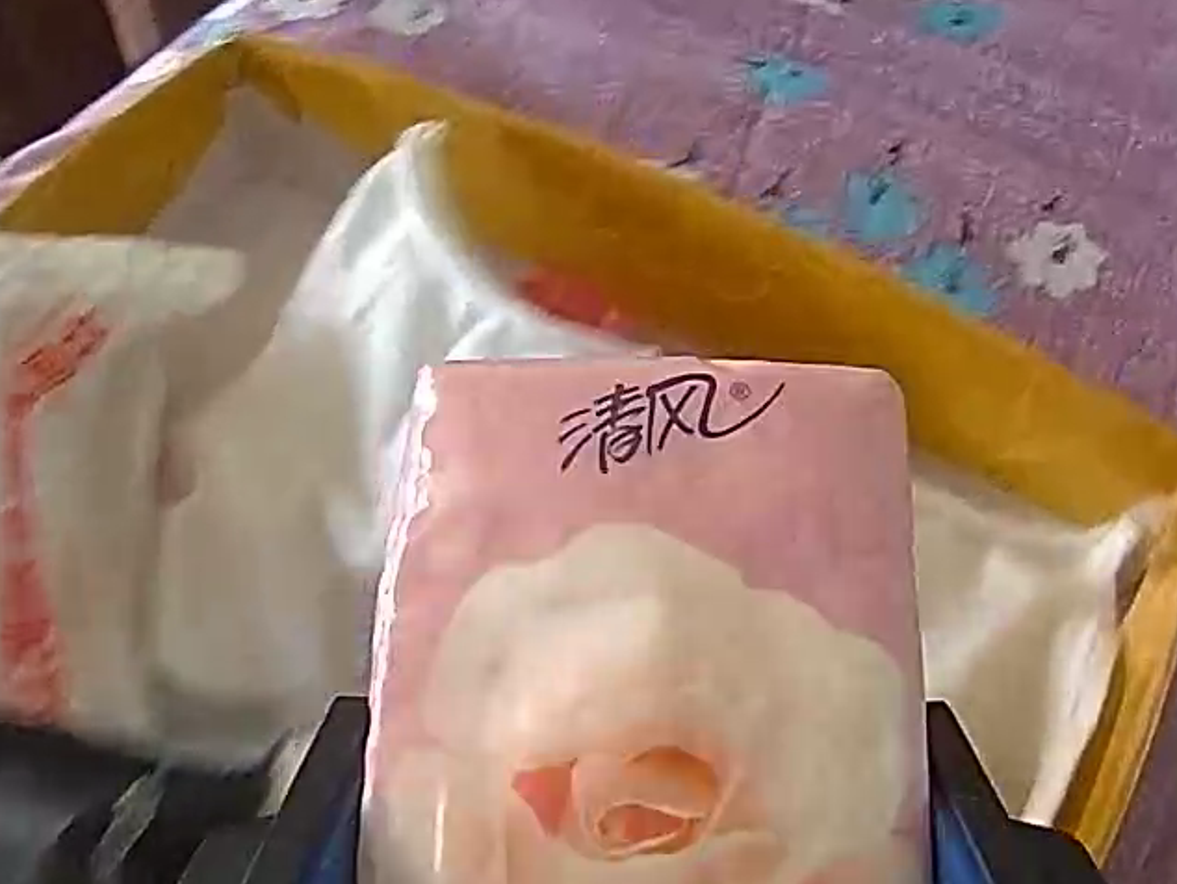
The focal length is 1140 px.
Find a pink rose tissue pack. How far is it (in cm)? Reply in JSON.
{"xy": [652, 725], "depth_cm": 10.1}
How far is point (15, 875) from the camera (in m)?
0.128
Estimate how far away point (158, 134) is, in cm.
23.5
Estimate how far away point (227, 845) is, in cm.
8.9
